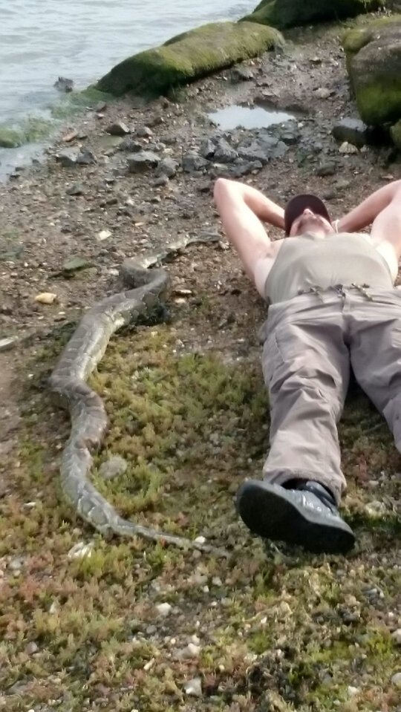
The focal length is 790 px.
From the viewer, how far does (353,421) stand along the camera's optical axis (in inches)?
212

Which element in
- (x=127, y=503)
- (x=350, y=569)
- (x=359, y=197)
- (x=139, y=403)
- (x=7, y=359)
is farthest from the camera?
(x=359, y=197)

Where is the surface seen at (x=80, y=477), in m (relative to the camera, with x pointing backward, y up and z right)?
(-5.36, -0.82, -0.82)

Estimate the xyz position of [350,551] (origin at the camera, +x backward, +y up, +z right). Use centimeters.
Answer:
(-436, -108, 83)

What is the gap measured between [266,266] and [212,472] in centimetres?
207

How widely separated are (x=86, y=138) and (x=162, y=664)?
33.5 ft

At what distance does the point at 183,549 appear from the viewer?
467cm

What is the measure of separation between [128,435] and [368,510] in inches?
79.3

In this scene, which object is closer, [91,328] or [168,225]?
[91,328]

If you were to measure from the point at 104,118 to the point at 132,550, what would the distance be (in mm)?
10166

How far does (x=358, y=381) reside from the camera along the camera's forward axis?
5.25 meters

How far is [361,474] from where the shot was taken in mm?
4910

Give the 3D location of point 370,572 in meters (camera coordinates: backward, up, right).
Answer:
(-4.20, -1.15, 0.90)

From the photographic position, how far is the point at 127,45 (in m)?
18.6

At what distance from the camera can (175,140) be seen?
470 inches

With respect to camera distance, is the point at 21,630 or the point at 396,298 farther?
the point at 396,298

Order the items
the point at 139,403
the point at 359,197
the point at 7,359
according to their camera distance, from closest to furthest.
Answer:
the point at 139,403 → the point at 7,359 → the point at 359,197

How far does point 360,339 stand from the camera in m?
5.32

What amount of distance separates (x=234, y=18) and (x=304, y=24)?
165 inches

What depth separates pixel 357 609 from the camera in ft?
13.1

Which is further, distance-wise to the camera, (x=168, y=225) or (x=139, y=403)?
(x=168, y=225)

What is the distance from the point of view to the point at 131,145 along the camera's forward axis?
11828mm

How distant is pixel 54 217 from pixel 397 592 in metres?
7.33
